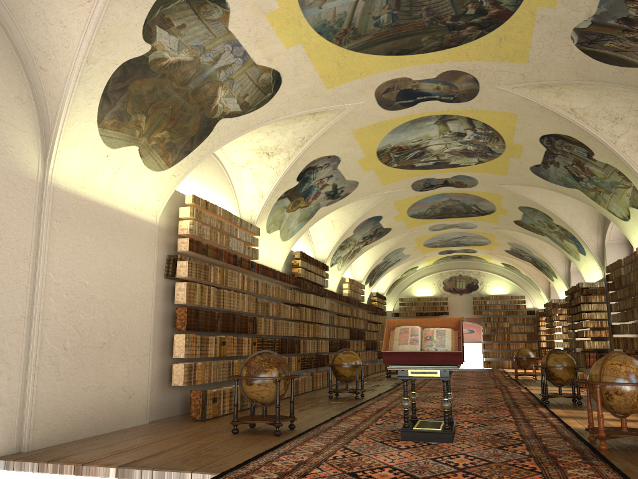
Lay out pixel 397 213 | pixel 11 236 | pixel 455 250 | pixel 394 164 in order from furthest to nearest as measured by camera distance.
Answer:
pixel 455 250
pixel 397 213
pixel 394 164
pixel 11 236

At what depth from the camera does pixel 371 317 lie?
3237 centimetres

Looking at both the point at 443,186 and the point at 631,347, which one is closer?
the point at 631,347

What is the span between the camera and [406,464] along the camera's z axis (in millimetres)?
7022

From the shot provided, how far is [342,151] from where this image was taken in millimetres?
15922

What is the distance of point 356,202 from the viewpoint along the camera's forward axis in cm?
2139

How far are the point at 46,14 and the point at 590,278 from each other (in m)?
21.6

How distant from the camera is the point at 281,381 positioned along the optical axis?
9740mm

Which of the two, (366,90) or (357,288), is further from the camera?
(357,288)

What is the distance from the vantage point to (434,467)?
22.6 feet

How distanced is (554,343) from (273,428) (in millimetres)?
21485

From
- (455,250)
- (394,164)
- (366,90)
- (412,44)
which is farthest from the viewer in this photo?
(455,250)

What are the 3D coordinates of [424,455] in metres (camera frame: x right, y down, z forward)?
(1.46, 2.83, 7.63)

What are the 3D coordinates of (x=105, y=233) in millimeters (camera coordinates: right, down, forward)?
(-3858, -307, 9987)

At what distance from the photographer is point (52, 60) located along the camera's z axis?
8.32 m

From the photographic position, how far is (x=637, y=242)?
15.9 metres

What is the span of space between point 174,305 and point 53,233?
4036mm

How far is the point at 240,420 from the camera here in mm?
9710

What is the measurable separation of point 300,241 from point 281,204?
5123mm

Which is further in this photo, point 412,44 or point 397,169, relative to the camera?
point 397,169

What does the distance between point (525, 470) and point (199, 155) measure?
872 cm

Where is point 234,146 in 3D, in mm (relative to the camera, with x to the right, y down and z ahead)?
(-2215, -2718, 14496)

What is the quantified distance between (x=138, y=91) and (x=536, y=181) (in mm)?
13549
